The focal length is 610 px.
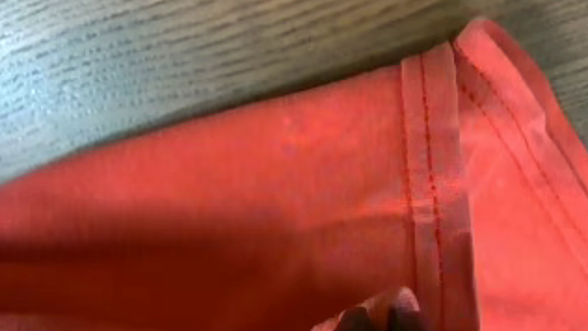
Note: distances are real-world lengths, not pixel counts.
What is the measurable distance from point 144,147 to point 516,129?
0.116 m

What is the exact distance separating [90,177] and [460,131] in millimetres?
119

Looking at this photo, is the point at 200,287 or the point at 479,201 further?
the point at 200,287

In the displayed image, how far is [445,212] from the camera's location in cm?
17.8

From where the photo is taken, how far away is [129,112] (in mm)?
199

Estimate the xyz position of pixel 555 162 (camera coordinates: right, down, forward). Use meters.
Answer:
(0.078, 0.000, 0.172)

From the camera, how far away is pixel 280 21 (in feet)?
0.591

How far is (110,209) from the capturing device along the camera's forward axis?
20.8 centimetres

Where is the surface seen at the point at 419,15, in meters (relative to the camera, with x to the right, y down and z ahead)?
(0.037, -0.044, 0.171)

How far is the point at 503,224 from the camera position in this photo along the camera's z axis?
18.1cm

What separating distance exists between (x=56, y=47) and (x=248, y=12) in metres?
0.061

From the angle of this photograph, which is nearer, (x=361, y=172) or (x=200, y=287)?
(x=361, y=172)

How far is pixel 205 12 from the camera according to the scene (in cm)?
18.3

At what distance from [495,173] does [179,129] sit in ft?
0.324

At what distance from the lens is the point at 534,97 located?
16.5cm

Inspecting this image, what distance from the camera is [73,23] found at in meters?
0.192

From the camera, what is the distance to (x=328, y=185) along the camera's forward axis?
189 millimetres

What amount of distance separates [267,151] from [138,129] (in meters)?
0.042

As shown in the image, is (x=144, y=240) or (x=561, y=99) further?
(x=144, y=240)

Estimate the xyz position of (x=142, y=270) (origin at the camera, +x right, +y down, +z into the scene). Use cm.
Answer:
(-4.8, 3.4, 21.2)

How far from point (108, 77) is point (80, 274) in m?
0.068
